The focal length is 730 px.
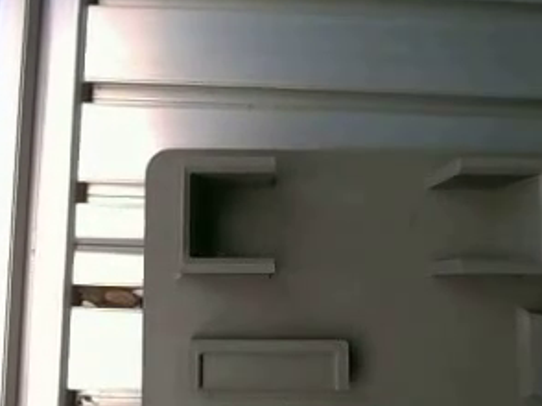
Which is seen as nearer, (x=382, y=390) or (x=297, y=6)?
(x=382, y=390)

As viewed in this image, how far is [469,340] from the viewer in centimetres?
27.6

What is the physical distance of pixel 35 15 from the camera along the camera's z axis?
0.946 feet

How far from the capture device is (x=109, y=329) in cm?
27.8

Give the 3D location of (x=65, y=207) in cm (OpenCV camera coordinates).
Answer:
(-8.0, 0.2, 28.0)

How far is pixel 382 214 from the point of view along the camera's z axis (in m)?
0.28

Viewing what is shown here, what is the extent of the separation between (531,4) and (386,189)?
0.10 metres

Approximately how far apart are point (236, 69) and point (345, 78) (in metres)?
0.04

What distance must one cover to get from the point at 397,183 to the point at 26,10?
160 mm

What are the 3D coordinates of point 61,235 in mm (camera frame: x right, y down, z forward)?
(-81, 12, 279)

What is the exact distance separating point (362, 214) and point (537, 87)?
0.09m

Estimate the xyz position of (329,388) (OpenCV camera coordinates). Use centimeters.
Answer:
(2.1, 6.7, 26.5)

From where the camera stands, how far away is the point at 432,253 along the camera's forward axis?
27.8 centimetres

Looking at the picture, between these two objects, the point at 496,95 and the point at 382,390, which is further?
the point at 496,95

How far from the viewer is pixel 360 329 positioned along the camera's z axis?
0.27 m

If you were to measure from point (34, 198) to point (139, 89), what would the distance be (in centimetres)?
5.9

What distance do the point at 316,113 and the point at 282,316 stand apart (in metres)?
0.08

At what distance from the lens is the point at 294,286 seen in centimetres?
27.4

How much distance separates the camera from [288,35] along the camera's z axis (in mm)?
292

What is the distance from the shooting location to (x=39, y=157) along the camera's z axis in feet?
0.93
